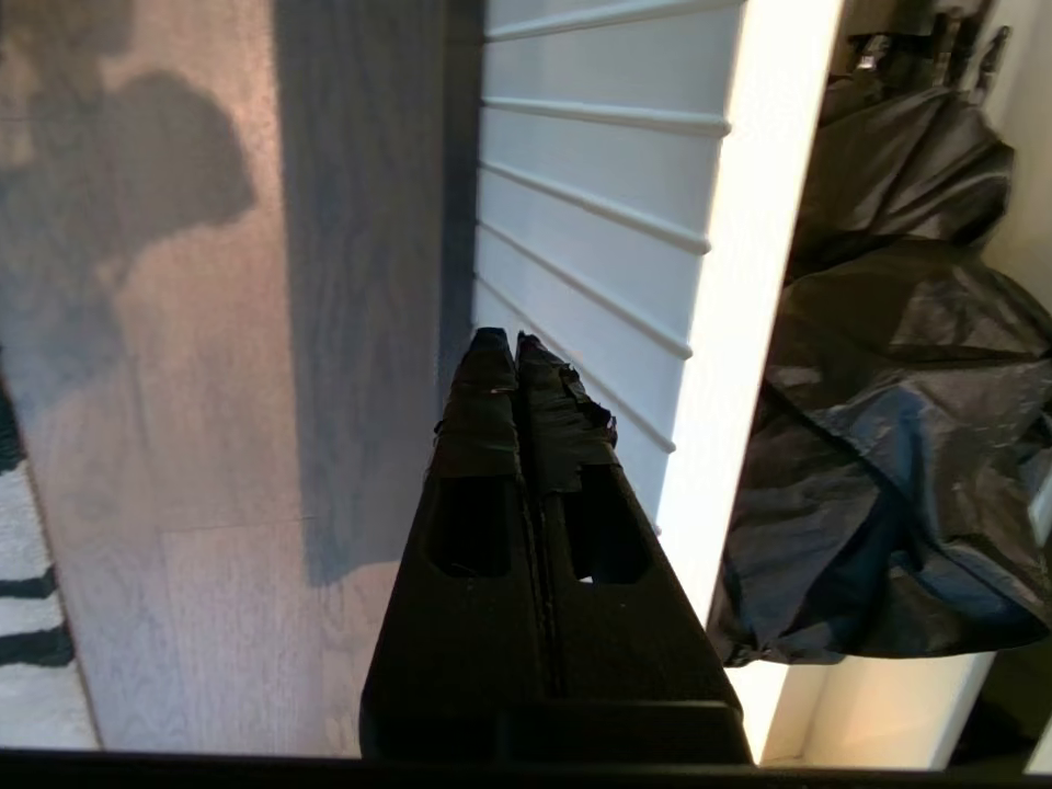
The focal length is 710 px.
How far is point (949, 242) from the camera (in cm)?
22.0
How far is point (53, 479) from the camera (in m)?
0.536
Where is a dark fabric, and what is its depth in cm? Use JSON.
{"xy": [917, 409], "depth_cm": 18.0}
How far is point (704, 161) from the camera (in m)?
0.127
